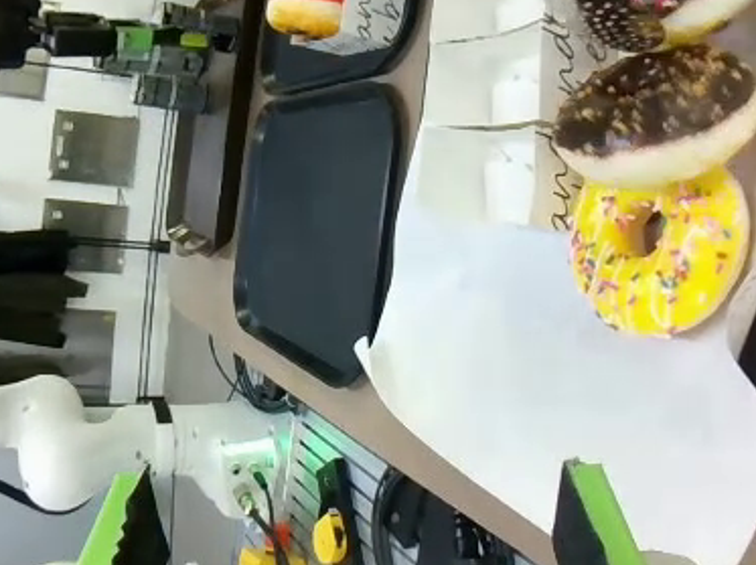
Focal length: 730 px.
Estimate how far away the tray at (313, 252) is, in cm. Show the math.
Actual size ~ 27.0 cm
Edge pixels: (302, 366), (330, 90)
Apparent size = sqrt((330 - 302)**2 + (366 - 90)**2) = 277 px
Distance = focal length * actual size / apparent size = 730 * 27.0 / 277 = 71.2 cm
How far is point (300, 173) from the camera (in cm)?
75.1
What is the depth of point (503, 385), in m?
0.410
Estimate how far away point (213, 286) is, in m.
0.987
